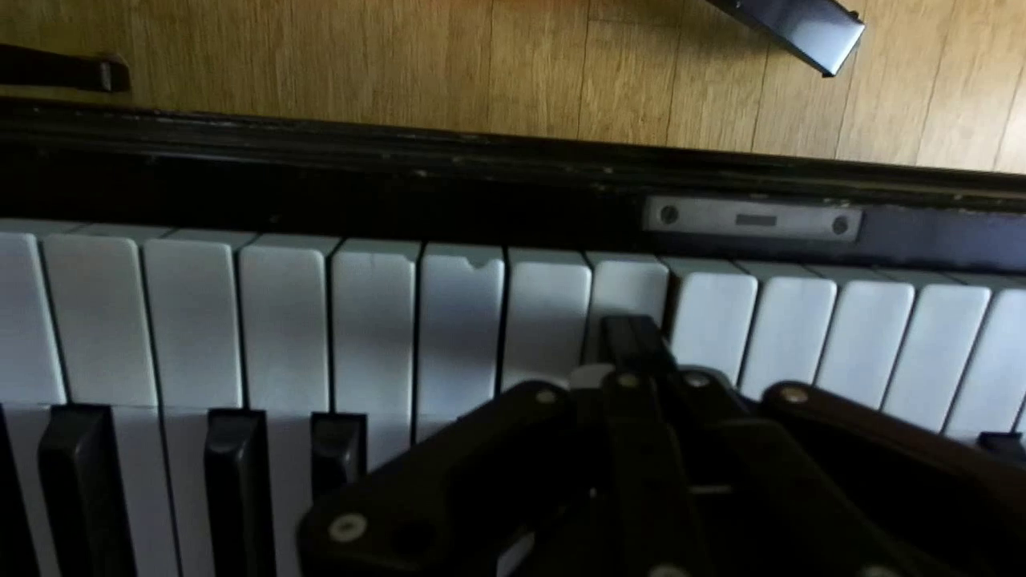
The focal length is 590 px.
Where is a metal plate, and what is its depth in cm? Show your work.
Location: (753, 220)
Edge pixels: (645, 212), (859, 226)
Size in the image = √((859 − 645)² + (226 − 212)²) = 214 px
True size ≈ 6.9 cm
Distance = focal length × true size ÷ size in the image = 590 × 6.9 ÷ 214 = 19.0 cm
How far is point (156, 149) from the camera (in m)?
0.164
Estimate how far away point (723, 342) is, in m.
0.170
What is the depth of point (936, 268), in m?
0.190
